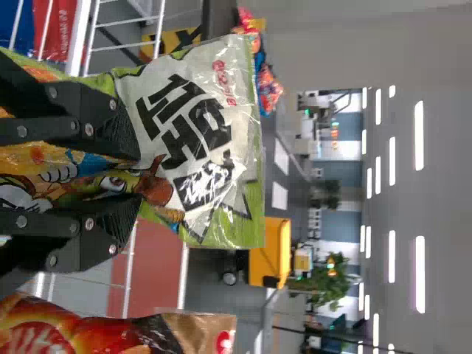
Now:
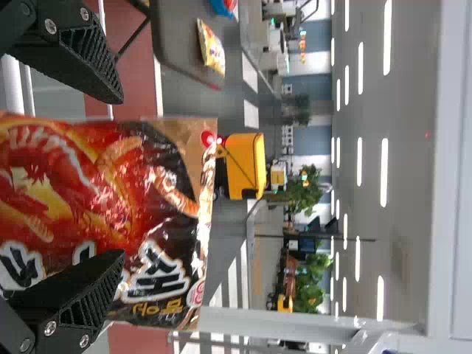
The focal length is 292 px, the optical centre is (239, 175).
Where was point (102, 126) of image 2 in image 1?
[110, 330]
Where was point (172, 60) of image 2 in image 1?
hidden
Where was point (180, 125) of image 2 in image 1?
[195, 325]
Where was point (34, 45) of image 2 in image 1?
on the gripper
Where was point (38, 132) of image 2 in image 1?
[42, 337]
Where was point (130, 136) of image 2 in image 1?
[138, 345]
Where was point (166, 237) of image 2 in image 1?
out of view
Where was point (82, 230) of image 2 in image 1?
out of view
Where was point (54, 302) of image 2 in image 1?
on the gripper
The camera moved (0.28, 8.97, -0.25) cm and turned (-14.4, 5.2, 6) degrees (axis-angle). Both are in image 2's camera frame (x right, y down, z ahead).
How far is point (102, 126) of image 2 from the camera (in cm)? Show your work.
Same point in image 1: (110, 330)
Lens distortion: small
With the camera's turn undone = (110, 330) rotated by (14.4, -5.2, -6) degrees = (104, 262)
Disparity in y = 262 − 126 = 136 px
Pixels from centre = 262 − 175 = 87 px
Depth = (focal length × move down − pixels from centre × move ahead) / disparity = (292 × 8.97 − 87 × (-0.25)) / 136 = (2619.24 − (-21.75)) / 136 = 2640.99 / 136 = 19.4 cm
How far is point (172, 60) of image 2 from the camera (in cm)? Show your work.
Same point in image 1: hidden, so can't triangulate
Depth by eye ≈ 97.5 cm
